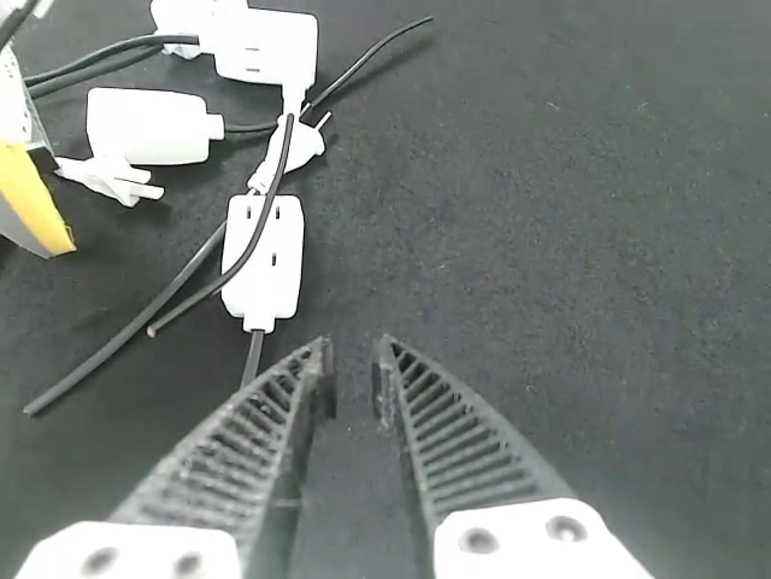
[request] For this image, determine the depth of the white adapter at column 148, row 127. I need it in centimeters. Just the number.
[reply] 23.9
[request] What does the white adapter at column 148, row 127 measure across? I need it in centimeters. Just the number.
[reply] 3.3
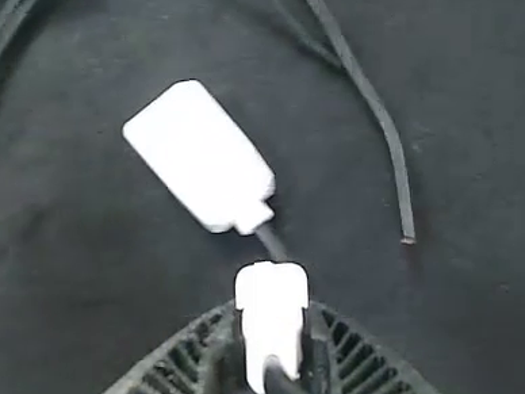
[request] For this image, determine the depth of the small white plug at column 186, row 136. I need it in centimeters. Just the number.
[reply] 21.5
[request] What does the small white plug at column 186, row 136 measure across? I need it in centimeters. Just the number.
[reply] 3.3
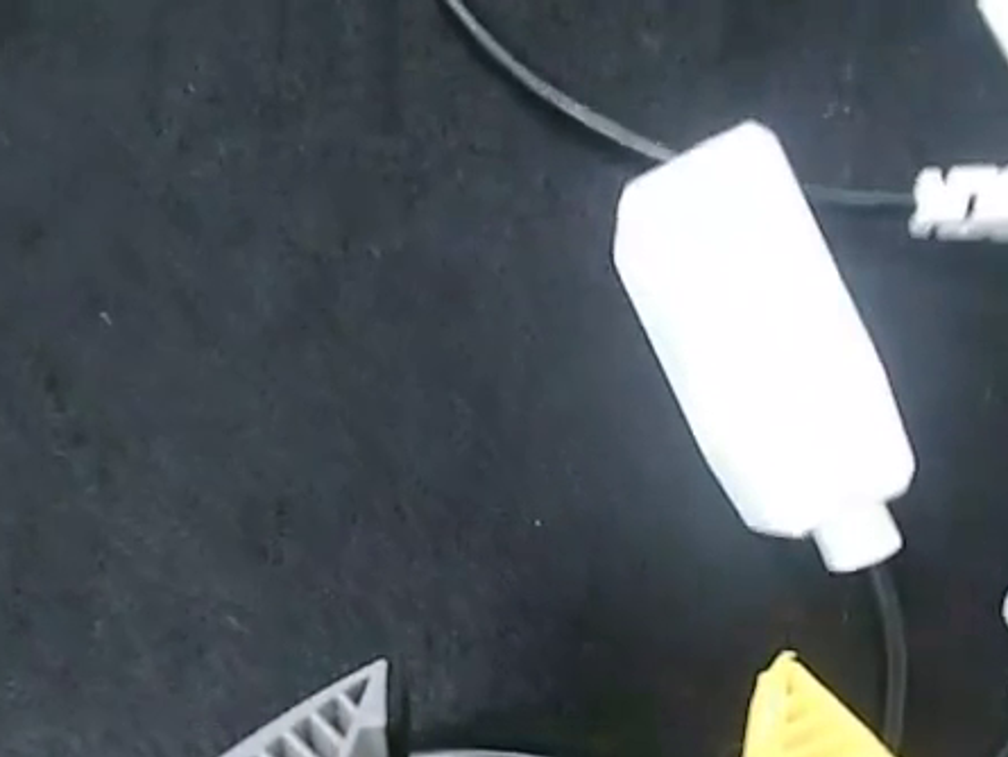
[request] For this image, determine the depth of the slim white rectangular plastic block at column 725, row 261. I need it in centimeters. Just the number.
[reply] 12.7
